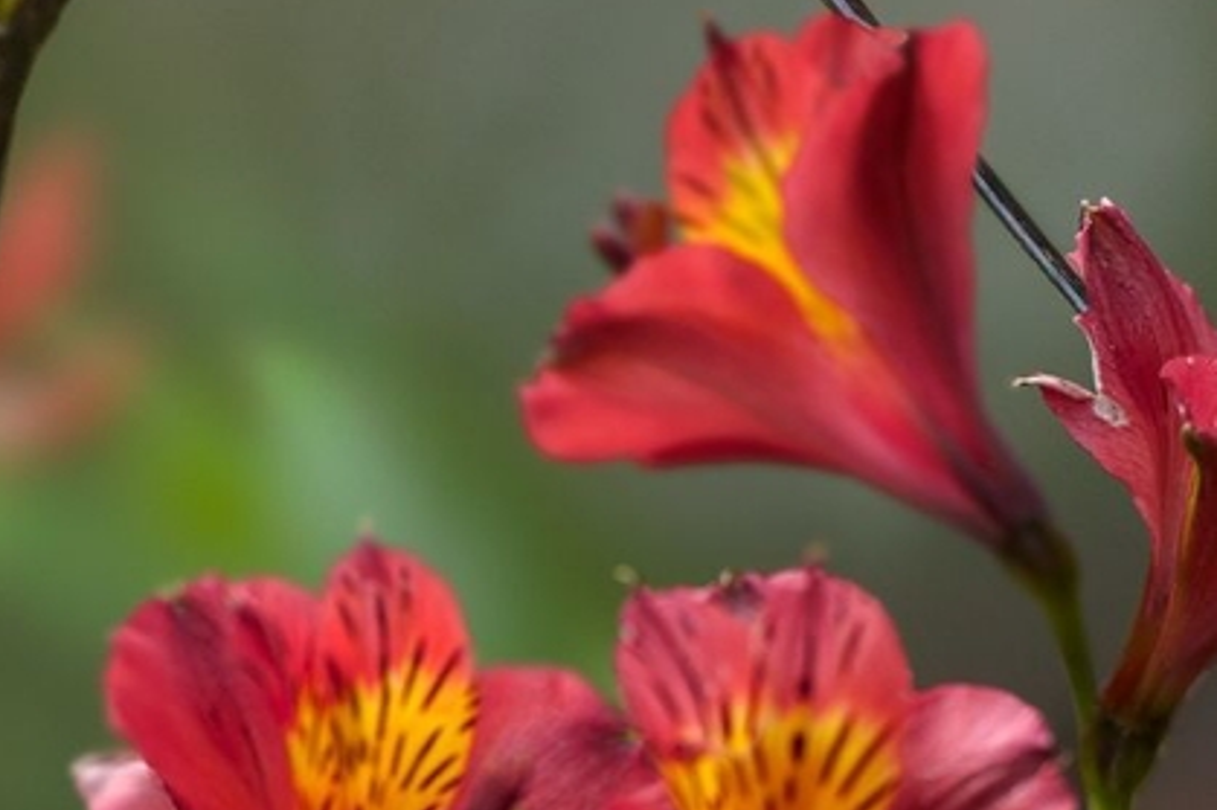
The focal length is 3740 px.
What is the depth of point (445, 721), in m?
0.363
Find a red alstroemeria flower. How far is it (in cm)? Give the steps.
Pixel: (803, 283)
Endpoints: (750, 457), (878, 33)
Size in pixels = √((878 − 750)² + (457 − 33)²) = 443 px
Real size ≈ 4.5 cm
Distance = focal length × real size ÷ size in pixels = 3740 × 4.5 ÷ 443 = 38.0 cm
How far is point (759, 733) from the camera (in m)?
0.348
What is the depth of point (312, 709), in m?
0.363
